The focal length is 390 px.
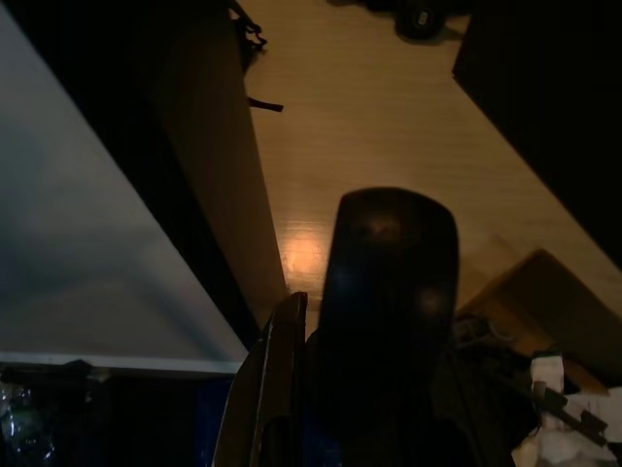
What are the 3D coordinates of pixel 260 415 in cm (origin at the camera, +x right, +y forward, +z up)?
(-0.8, 6.5, -3.1)

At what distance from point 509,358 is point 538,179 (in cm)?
43.8

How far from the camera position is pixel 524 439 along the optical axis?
1.831ft

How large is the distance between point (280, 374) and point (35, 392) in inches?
27.66

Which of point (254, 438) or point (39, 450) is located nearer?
point (254, 438)

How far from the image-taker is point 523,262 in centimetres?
63.8

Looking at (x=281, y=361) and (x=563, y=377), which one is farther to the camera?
(x=563, y=377)

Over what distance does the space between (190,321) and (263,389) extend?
1.051 feet

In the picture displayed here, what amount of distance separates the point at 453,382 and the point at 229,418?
1.60 inches

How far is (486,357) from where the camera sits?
62.7cm

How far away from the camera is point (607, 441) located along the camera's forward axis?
53.5cm

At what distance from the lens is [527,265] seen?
0.641 metres

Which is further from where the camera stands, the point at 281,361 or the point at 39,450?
the point at 39,450

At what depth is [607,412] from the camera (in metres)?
0.547

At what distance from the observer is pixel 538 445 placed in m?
0.539

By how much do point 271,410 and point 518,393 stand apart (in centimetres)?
64.3

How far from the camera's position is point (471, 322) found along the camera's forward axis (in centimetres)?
67.6

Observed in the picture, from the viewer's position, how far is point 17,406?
0.575 metres

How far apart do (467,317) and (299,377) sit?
2.252 ft

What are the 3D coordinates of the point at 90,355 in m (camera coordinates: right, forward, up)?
(-0.313, 0.558, -0.183)

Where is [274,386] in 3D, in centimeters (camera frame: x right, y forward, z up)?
(-0.6, 7.0, -2.8)
